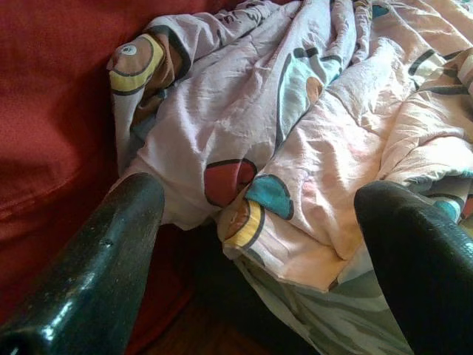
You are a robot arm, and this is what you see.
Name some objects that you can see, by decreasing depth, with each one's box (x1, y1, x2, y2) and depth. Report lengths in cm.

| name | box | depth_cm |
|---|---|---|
| white patterned cloth | [109, 0, 473, 355] | 28.6 |
| red sofa | [0, 0, 239, 354] | 24.1 |

